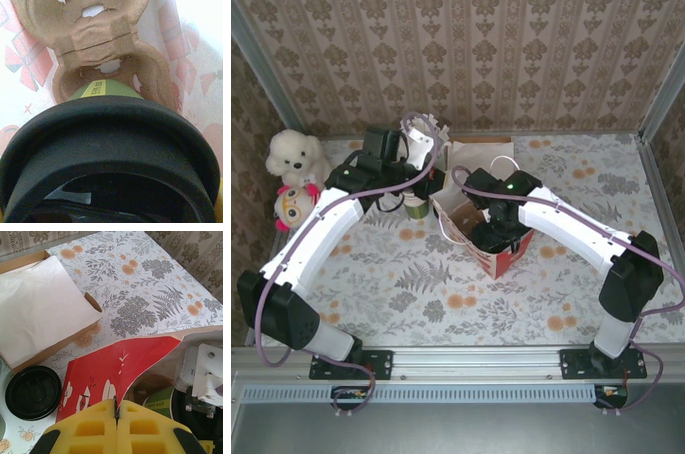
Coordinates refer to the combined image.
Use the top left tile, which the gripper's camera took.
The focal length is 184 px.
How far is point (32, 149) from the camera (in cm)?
6.3
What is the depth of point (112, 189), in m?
0.07
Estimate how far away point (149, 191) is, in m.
0.07
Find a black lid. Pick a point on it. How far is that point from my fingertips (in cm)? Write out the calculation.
Where the fingertips would meet: pixel (106, 182), depth ≈ 9.3 cm
Black lid: pixel (107, 141), depth ≈ 5.3 cm
Forward = object depth − fingertip depth = 5.3 − 9.3 = -4.0 cm
Right of the fingertips ≈ 0.0 cm
Down from the fingertips ≈ -2.7 cm
Distance = √(forward² + right² + down²) = √((-4.0)² + 0.0² + (-2.7)²) = 4.8 cm
